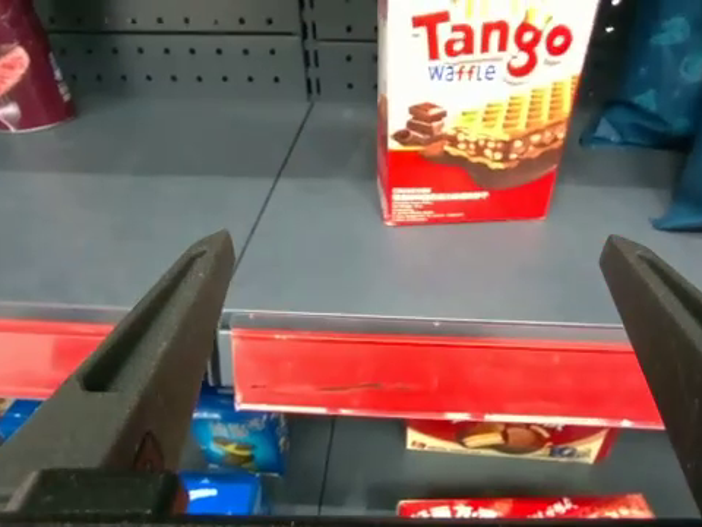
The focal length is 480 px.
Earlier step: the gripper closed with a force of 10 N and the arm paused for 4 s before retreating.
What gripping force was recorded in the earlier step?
10 N
Tell me the distance between the camera and the red price strip @ <432, 376>.
The camera is separated from the red price strip @ <432, 376> by 0.24 m.
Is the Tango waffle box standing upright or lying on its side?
The Tango waffle box is standing upright.
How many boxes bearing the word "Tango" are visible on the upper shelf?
One box
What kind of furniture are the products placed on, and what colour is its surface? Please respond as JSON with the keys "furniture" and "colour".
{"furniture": "shelf", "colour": "grey"}
